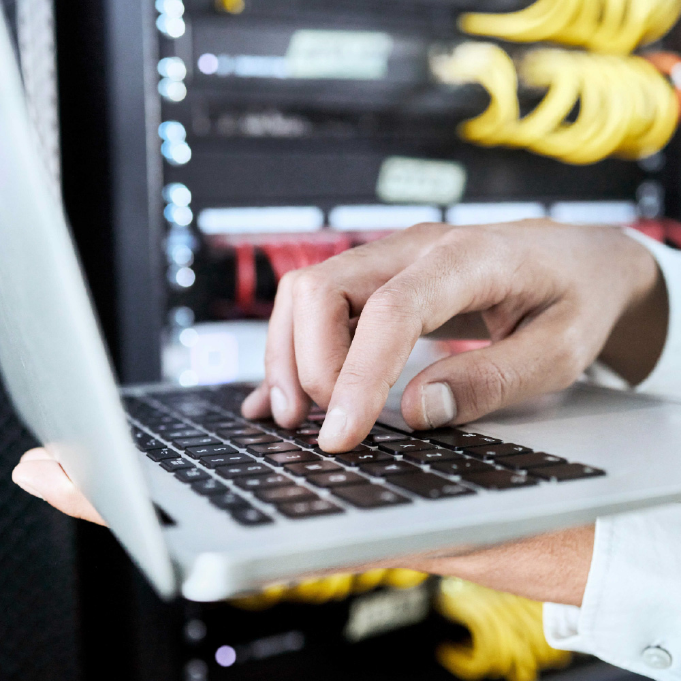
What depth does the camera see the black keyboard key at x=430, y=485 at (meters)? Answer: Depth: 0.339 m.
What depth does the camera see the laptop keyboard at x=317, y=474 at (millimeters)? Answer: 352 mm or so.
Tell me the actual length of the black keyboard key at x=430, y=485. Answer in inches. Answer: It comes to about 1.0 in.
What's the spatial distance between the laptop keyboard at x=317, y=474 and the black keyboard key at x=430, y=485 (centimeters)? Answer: approx 3.6 cm
